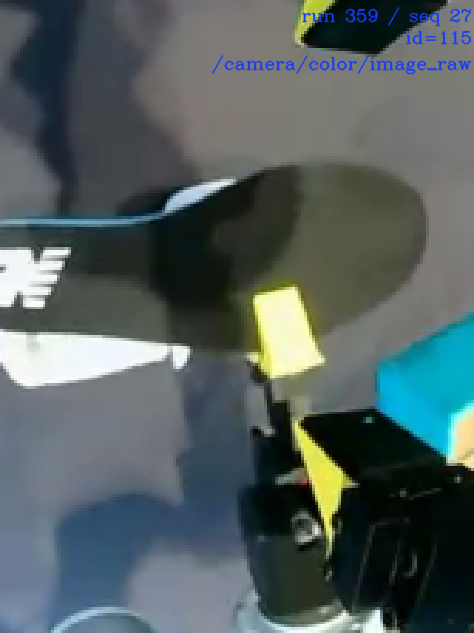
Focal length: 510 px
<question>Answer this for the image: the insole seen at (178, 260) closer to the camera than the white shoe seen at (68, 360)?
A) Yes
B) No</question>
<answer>A) Yes</answer>
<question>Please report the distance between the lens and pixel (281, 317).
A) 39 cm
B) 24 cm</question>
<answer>B) 24 cm</answer>
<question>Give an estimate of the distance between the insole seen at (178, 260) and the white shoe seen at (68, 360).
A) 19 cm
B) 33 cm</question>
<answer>A) 19 cm</answer>
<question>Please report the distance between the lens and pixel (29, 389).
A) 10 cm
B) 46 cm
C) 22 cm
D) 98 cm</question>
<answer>B) 46 cm</answer>
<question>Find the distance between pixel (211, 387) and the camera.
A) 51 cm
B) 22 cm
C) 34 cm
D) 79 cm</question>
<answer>A) 51 cm</answer>
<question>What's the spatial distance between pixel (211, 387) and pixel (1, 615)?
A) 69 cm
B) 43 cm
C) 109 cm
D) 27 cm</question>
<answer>B) 43 cm</answer>
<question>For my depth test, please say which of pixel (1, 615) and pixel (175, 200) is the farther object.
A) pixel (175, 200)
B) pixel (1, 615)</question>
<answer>B) pixel (1, 615)</answer>
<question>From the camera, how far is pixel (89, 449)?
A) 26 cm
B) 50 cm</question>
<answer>B) 50 cm</answer>
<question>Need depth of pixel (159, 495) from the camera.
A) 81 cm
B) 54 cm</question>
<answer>B) 54 cm</answer>
